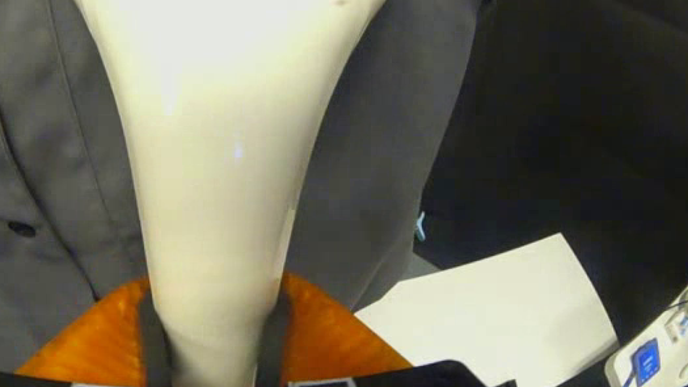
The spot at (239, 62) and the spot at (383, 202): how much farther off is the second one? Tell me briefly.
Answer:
6.0 inches, approximately.
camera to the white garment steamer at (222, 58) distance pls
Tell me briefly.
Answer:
Approximately 3.4 inches.
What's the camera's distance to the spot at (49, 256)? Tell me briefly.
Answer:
The depth is 7.9 inches.
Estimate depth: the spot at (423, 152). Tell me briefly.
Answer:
I'd say 8.8 inches.
